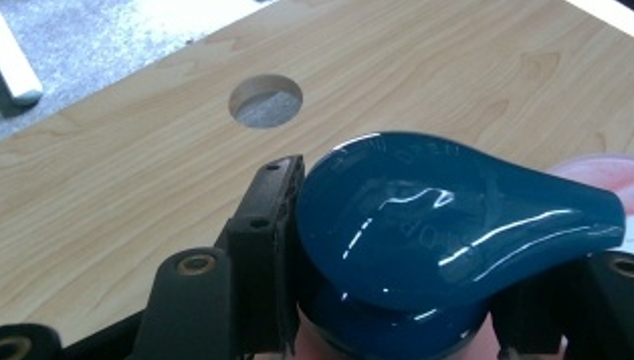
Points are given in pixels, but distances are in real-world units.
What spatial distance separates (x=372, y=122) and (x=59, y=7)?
147.9 centimetres

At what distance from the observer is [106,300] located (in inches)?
9.02

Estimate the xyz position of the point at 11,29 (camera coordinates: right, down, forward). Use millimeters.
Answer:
(-903, -446, 1349)

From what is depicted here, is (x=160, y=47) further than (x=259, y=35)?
Yes

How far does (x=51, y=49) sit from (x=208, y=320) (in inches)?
58.50

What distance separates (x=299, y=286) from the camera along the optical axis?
0.088m

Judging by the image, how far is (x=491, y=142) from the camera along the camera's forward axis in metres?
0.269

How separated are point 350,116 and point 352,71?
4.2 centimetres

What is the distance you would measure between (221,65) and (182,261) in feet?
0.884

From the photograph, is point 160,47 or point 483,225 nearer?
point 483,225

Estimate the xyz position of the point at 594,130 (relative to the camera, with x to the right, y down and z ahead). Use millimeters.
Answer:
(179, -32, 270)

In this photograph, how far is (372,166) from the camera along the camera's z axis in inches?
3.18

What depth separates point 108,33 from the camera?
1.316 m

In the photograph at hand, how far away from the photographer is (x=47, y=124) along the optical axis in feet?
0.983

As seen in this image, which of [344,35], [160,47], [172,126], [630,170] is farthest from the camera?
[160,47]

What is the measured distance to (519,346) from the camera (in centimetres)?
8.2

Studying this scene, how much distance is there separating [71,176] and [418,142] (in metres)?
0.254

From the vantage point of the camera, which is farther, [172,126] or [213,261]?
[172,126]

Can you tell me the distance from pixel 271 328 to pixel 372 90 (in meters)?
0.242

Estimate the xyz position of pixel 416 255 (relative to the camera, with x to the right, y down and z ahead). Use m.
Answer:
(0.017, 0.013, 0.072)

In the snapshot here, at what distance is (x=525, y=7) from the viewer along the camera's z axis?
342mm

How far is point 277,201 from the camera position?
8.7cm

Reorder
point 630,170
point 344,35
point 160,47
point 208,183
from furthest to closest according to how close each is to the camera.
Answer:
1. point 160,47
2. point 344,35
3. point 208,183
4. point 630,170
